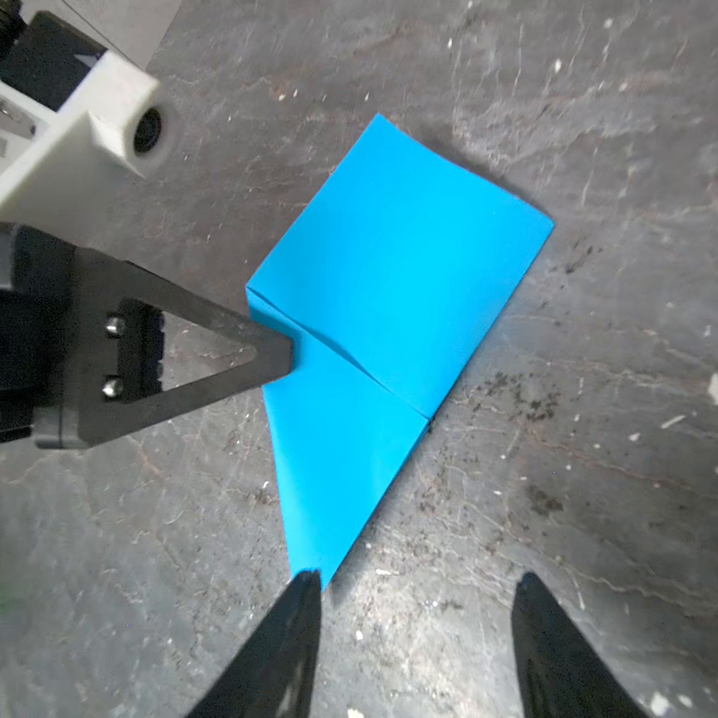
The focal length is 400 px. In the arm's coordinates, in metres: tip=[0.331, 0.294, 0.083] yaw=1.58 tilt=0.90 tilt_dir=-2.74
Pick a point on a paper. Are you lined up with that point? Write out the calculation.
Paper: at (395, 298)
Where the gripper would land if lowered vertically: (492, 559)
Offset right in the picture ≈ -0.030 m
Offset up in the picture ≈ 0.101 m
Picture right, in the arm's axes = (cos(yaw), sin(yaw)) = (cos(1.58), sin(1.58)) = (-0.009, 1.000)
Picture up, in the arm's axes = (-sin(yaw), cos(yaw)) = (-1.000, -0.009)
Move = offset right × picture right + offset up × picture up = -0.030 × (-0.009, 1.000) + 0.101 × (-1.000, -0.009) = (-0.101, -0.031) m
Goal = tip + move = (0.331, 0.294) + (-0.101, -0.031) = (0.230, 0.263) m
Distance to move = √((-0.101)² + (-0.031)²) = 0.106 m
Lined up (within 0.02 m)? 0.106 ≥ 0.02, so no
